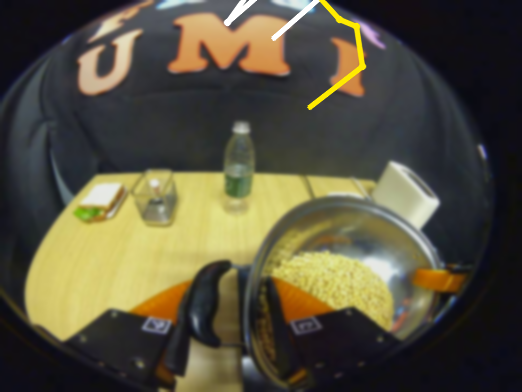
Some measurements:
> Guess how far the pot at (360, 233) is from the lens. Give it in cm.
22 centimetres
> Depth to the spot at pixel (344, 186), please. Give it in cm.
49 centimetres
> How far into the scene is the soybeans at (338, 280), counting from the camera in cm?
17 centimetres
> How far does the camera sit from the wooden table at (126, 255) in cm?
19 centimetres
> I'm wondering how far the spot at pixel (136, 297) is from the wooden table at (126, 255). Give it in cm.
8 centimetres
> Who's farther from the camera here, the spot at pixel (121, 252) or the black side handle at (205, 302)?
the spot at pixel (121, 252)
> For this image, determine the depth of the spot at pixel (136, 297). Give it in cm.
15 centimetres
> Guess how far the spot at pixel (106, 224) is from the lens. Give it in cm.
23 centimetres
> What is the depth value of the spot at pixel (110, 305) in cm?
12 centimetres
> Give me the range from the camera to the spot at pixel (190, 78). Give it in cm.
31 centimetres
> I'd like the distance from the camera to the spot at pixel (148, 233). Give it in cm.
24 centimetres
